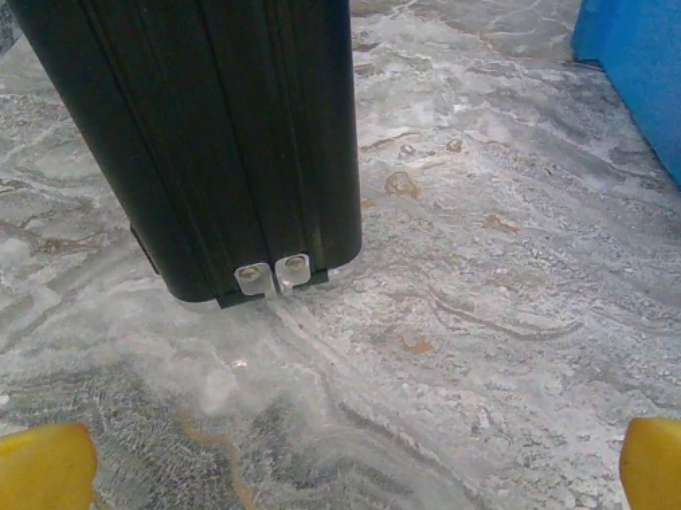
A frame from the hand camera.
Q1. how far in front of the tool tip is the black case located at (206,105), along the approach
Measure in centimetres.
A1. 4.6cm.

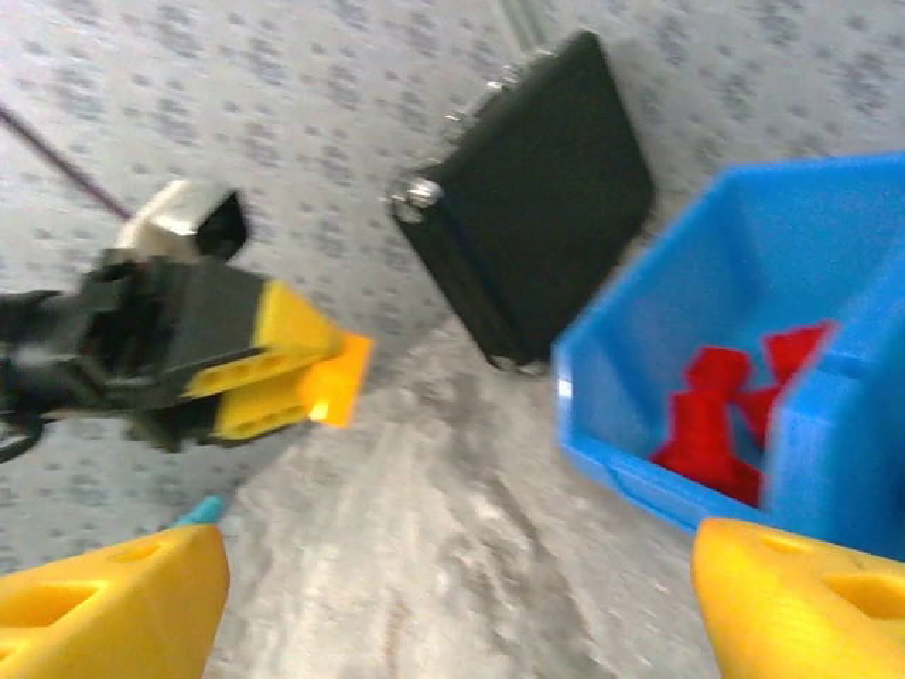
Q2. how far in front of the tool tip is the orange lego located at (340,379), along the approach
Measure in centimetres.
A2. 13.9cm.

